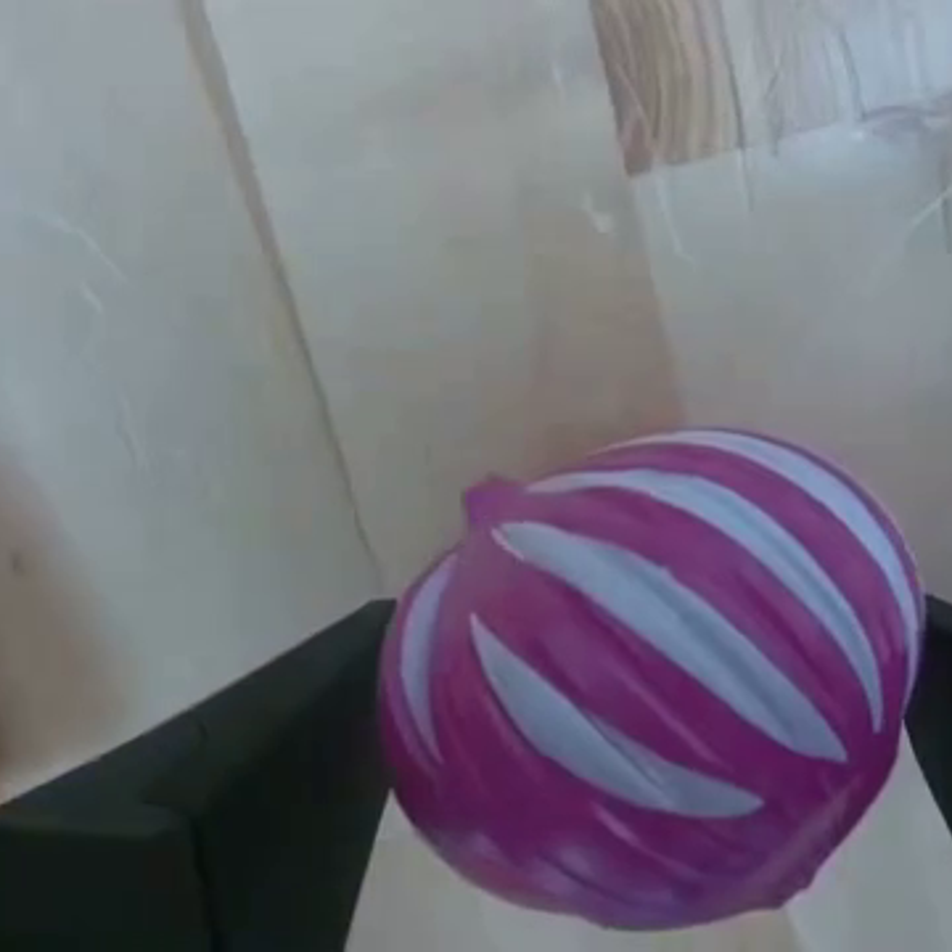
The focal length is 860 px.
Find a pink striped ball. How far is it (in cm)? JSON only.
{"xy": [651, 649], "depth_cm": 7.3}
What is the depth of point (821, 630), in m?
0.07
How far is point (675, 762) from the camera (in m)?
0.07
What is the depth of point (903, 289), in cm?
10.2
